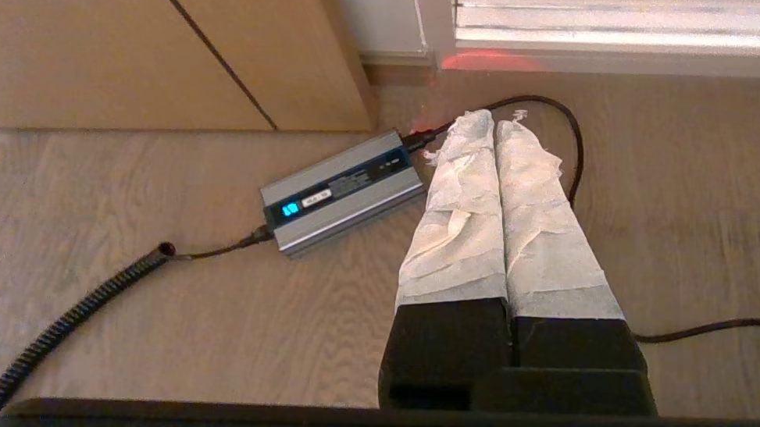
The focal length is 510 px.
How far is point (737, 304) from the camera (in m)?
0.687
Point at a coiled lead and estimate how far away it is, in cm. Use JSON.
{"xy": [57, 326], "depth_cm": 73.4}
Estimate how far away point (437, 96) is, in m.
0.860
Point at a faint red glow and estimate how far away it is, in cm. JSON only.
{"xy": [487, 61], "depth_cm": 85.6}
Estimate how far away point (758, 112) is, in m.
0.801
